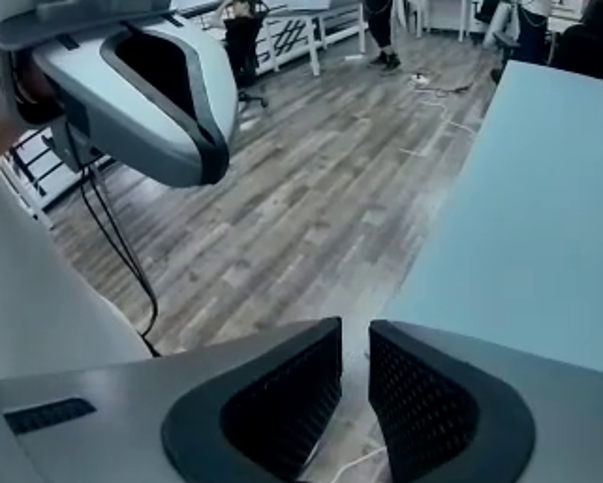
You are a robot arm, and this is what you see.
What's the range from the camera to the surface at x=301, y=303? Measure in feet. 4 feet.
Tell me the depth offset from the surface at x=463, y=279 to the surface at x=126, y=312. Measure in feet. 4 feet.
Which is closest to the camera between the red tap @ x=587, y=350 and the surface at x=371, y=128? The camera can't see the red tap from here.
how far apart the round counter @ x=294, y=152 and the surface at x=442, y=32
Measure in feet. I don't see the round counter anywhere in the frame.
Give the pixel coordinates of any table. x=579, y=168
